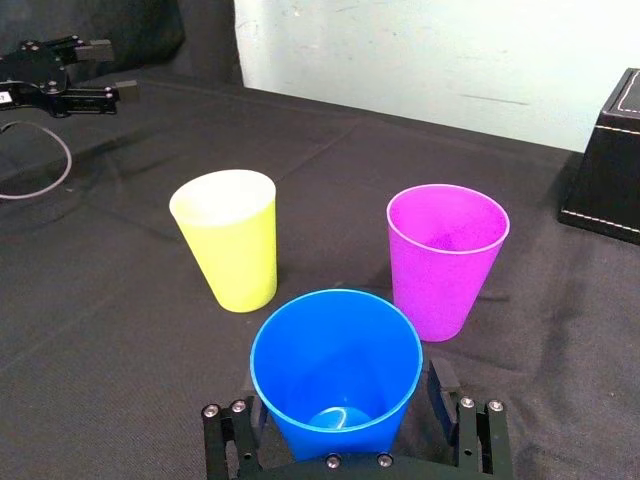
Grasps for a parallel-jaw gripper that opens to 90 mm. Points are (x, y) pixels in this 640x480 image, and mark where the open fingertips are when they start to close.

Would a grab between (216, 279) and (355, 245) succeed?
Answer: No

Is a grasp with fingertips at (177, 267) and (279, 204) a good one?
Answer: Yes

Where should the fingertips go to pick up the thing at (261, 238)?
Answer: [[166, 249], [295, 219]]

